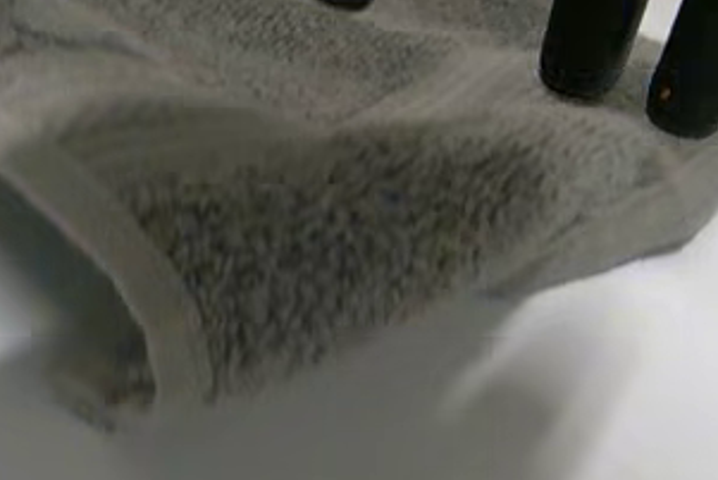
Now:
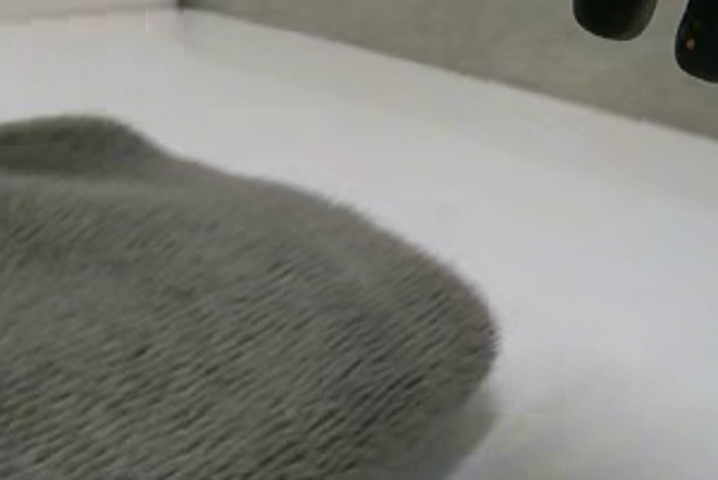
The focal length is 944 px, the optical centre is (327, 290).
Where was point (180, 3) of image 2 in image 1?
out of view
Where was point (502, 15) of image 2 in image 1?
out of view
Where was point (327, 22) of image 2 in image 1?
out of view
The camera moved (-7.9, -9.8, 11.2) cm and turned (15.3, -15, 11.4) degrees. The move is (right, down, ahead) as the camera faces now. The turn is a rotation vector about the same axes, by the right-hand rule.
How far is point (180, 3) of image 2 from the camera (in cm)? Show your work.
Same point in image 1: out of view, so can't triangulate
Estimated depth ≈ 95.6 cm
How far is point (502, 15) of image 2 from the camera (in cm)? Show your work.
Same point in image 1: out of view, so can't triangulate
Estimated depth ≈ 73.4 cm
